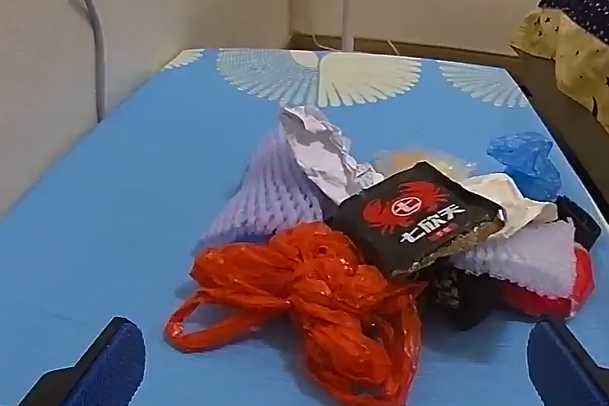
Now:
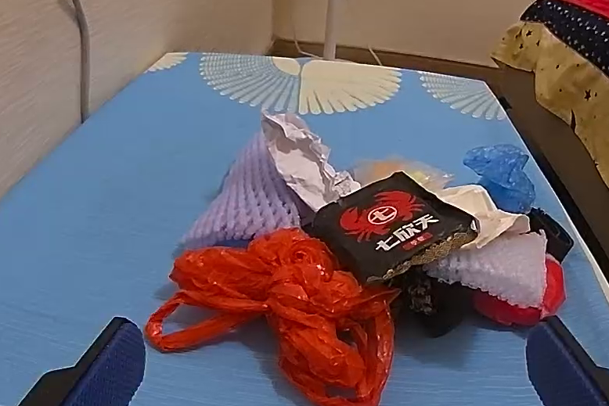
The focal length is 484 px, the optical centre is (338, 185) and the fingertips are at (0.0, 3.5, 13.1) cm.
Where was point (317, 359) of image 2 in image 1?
[342, 356]
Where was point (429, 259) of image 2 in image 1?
[455, 250]
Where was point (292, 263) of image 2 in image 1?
[314, 258]
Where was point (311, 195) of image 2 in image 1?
[333, 187]
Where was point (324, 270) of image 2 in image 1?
[348, 264]
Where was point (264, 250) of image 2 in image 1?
[286, 245]
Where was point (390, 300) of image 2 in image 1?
[416, 293]
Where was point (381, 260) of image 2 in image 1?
[406, 253]
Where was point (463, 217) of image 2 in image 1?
[488, 206]
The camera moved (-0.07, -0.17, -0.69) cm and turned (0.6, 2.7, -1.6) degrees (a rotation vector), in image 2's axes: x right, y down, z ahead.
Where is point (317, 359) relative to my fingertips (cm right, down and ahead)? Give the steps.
In image 1: (342, 356)
Lens distortion: small
With the camera's turn undone = (342, 356) rotated by (-0.6, -2.7, 1.6) degrees = (314, 362)
Disparity in x = 314 - 317 = -3 px, too small to triangulate
Depth: about 21.7 cm
Right of the camera: about -1.0 cm
Down from the camera: about 8.1 cm
From the fingertips = (right, down, depth) - fingertips = (-1.0, 8.1, 21.7) - (0.0, 3.5, 13.1) = (-1.0, 4.6, 8.6) cm
Between the fingers? no
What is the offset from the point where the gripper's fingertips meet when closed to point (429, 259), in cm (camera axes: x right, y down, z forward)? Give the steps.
In image 1: (455, 250)
Lens distortion: small
With the camera's turn undone = (455, 250) rotated by (-0.6, -2.7, 1.6) degrees = (429, 257)
Disparity in y = 257 - 259 = -2 px, too small to triangulate
Depth: about 23.7 cm
Right of the camera = (x - centre x) * depth / focal length = (429 - 338) * 23.7 / 484 = 4.5 cm
Down from the camera = (y - centre y) * depth / focal length = (259 - 185) * 23.7 / 484 = 3.6 cm
From the fingertips = (right, down, depth) - fingertips = (4.5, 3.6, 23.7) - (0.0, 3.5, 13.1) = (4.5, 0.1, 10.6) cm
Between the fingers? no
